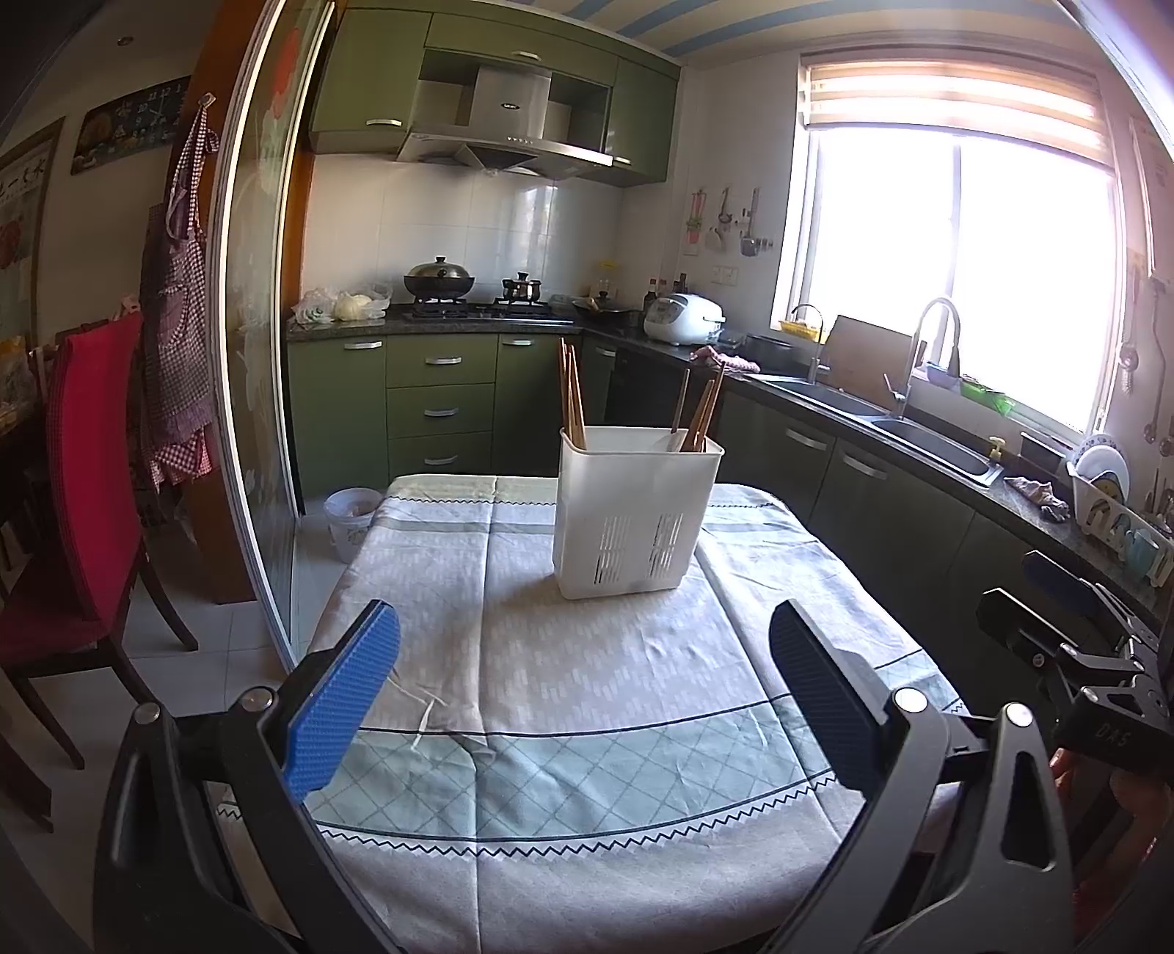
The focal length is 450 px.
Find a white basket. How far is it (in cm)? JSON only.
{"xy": [633, 498], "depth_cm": 38.8}
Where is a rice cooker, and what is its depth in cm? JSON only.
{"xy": [679, 319], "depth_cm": 165.0}
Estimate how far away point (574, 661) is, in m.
0.35
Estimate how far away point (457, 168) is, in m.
1.80
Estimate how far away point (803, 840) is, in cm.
20.4
